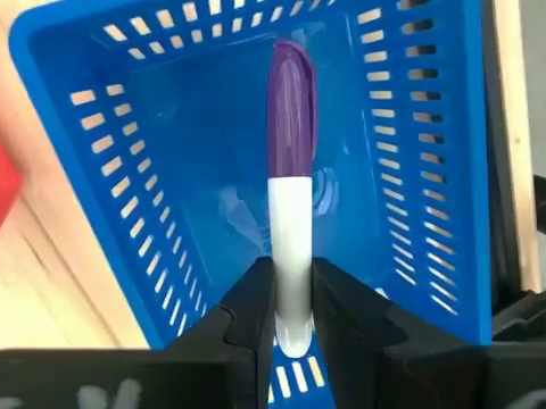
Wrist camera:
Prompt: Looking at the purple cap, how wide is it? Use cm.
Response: 1.2 cm

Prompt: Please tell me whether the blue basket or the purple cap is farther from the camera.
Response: the blue basket

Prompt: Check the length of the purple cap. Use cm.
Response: 3.3 cm

